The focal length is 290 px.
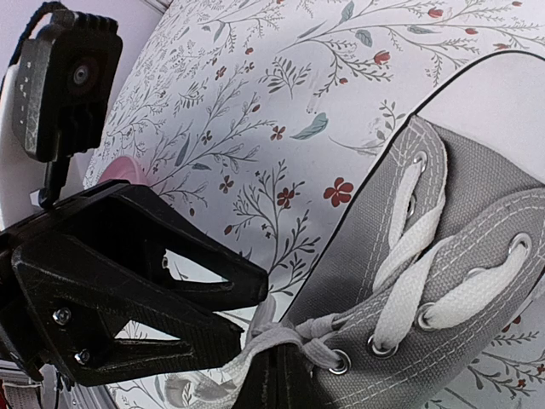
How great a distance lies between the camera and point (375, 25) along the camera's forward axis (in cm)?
17.1

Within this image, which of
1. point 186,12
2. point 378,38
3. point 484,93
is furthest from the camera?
point 186,12

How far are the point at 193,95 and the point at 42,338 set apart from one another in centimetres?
27.5

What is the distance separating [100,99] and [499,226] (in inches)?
5.72

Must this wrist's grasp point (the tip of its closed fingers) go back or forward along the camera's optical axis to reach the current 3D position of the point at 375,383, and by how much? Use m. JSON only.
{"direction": "back", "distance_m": 0.021}

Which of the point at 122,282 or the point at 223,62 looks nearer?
the point at 122,282

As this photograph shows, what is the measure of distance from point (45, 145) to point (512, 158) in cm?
15.5

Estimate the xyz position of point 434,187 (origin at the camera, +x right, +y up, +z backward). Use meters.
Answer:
(0.052, 0.005, -0.084)

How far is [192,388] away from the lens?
177 mm

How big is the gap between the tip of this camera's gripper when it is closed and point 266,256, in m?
0.083

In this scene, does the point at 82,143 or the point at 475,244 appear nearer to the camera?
the point at 475,244

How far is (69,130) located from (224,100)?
0.181 meters

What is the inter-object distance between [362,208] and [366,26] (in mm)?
146

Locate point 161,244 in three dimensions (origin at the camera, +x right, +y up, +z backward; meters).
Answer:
(-0.049, -0.018, -0.120)

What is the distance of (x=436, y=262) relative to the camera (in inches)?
2.75

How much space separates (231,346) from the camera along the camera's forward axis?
0.265 feet

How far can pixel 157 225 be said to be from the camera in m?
0.117

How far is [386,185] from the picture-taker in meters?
0.108

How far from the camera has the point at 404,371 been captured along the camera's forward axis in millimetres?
68

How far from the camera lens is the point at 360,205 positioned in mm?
116

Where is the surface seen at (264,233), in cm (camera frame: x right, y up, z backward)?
(-0.6, -1.9, -17.9)

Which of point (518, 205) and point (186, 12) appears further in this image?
point (186, 12)

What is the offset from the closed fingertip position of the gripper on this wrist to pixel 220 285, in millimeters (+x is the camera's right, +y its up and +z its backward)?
(-24, 16, -29)

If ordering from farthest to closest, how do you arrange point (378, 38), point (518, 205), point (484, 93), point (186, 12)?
point (186, 12) → point (378, 38) → point (484, 93) → point (518, 205)

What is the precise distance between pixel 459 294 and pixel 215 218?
0.175 m

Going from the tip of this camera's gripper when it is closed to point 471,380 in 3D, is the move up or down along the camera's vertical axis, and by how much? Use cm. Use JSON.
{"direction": "down", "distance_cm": 2.3}

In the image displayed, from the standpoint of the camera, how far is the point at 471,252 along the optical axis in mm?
65
